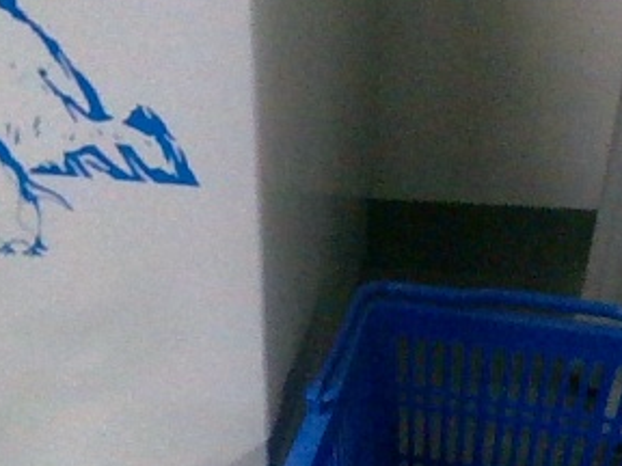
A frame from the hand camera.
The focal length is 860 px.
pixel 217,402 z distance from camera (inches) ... 22
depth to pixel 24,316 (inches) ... 22
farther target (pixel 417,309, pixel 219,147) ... pixel 417,309
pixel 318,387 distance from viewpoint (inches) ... 23
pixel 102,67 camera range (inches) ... 19
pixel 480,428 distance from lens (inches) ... 28
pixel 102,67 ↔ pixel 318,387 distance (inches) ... 10
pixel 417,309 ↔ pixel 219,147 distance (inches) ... 10
